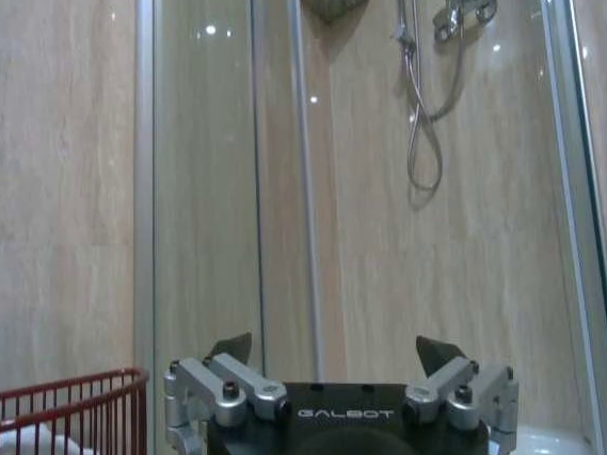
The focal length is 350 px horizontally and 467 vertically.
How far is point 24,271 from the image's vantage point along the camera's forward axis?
27.18 inches

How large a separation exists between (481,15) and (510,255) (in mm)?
662

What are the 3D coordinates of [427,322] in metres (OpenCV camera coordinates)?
(0.460, 0.264, 1.270)

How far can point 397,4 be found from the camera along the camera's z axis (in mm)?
1433

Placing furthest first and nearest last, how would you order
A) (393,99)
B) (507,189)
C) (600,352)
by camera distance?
1. (393,99)
2. (507,189)
3. (600,352)

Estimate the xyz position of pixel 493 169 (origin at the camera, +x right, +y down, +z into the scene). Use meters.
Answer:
(0.664, -0.152, 1.185)

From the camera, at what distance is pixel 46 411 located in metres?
0.463

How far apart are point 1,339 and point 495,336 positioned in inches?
50.89

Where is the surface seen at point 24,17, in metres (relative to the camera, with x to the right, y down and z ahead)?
(-0.581, -0.328, 0.747)

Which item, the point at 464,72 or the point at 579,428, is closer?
the point at 579,428

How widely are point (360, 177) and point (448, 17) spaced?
1.838 ft

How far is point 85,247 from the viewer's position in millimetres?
774

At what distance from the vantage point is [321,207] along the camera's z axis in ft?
4.669

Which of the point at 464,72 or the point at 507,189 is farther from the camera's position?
the point at 464,72

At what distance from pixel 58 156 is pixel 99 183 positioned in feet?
0.285

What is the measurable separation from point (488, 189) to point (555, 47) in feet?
1.749

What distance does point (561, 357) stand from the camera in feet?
3.353

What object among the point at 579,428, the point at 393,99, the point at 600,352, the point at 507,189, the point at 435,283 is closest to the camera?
the point at 600,352

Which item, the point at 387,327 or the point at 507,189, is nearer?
the point at 507,189

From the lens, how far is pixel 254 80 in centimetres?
67.6

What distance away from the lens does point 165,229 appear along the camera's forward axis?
0.867 metres

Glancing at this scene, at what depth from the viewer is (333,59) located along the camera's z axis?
1631 millimetres

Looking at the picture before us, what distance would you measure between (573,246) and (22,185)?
1071 mm
